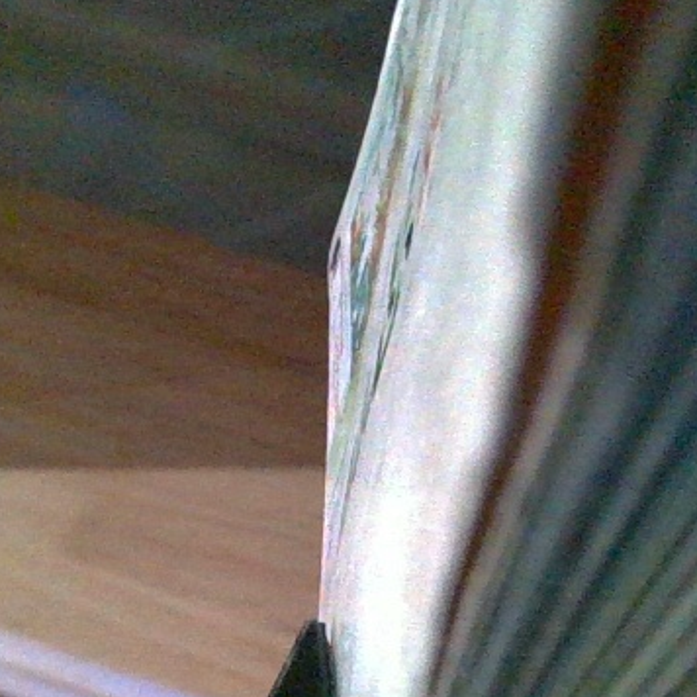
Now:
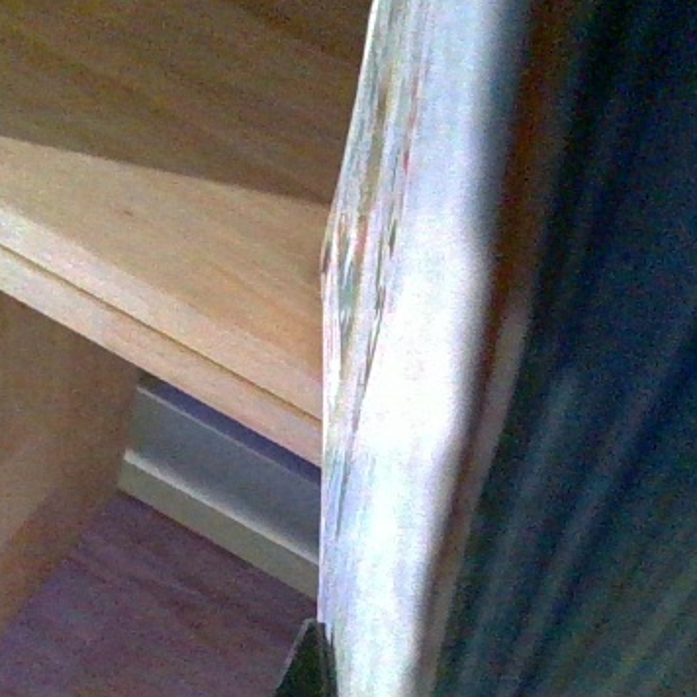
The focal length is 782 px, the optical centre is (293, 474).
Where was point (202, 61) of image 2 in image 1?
out of view
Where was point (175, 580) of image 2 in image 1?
out of view
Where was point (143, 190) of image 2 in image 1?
out of view
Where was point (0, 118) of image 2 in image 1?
out of view
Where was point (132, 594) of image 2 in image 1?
out of view
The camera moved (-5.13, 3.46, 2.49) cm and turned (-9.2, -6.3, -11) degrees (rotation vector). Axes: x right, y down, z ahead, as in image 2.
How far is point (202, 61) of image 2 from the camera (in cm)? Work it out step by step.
Same point in image 1: out of view, so can't triangulate
Estimated depth ≈ 31.6 cm
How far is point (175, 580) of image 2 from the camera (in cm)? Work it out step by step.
Same point in image 1: out of view, so can't triangulate
Estimated depth ≈ 83.0 cm
